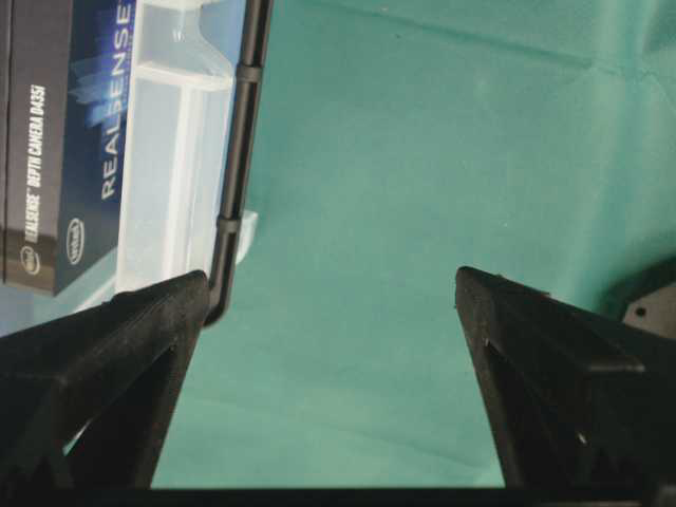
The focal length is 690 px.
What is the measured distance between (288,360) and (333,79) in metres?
0.167

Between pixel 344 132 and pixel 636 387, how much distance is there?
0.285 meters

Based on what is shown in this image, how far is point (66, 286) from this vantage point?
0.926 ft

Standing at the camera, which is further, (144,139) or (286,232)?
(286,232)

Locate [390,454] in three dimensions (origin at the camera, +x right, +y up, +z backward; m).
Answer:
(0.035, -0.120, -0.427)

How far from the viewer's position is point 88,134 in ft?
0.864

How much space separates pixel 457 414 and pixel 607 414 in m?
0.334

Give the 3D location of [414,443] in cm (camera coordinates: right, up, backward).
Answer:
(5.0, -11.1, -42.1)

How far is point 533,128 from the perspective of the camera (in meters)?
0.343

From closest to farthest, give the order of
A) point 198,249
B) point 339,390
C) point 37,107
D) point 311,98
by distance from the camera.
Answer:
point 198,249, point 37,107, point 311,98, point 339,390

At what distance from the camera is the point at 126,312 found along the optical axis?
0.391 ft

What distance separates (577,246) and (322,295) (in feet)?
0.462

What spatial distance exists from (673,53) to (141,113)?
0.839 feet

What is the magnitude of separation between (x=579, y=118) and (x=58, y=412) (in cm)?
30.6

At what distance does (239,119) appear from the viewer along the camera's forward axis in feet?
0.845

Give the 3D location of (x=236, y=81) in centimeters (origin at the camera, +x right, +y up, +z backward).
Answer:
(-3.6, 6.6, -25.1)

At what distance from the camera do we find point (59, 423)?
9.3 centimetres

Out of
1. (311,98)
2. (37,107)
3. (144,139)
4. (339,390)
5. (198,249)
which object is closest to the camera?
(144,139)

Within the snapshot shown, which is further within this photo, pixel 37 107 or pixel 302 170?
pixel 302 170

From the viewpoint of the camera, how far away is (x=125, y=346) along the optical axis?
11.4cm

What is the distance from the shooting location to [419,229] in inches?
14.60

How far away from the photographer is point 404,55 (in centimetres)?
33.8

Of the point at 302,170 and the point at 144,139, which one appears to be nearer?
the point at 144,139
